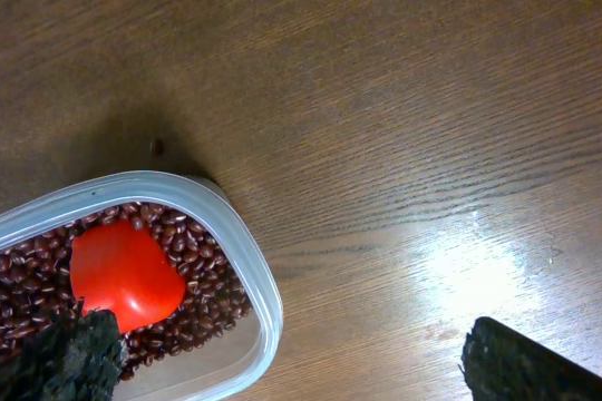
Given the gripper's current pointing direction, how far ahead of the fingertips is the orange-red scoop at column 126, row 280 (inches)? roughly 2.6 in
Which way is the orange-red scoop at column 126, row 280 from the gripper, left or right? left
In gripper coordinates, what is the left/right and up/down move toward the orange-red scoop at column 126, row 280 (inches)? 3.2 in to the left and 1.3 in down
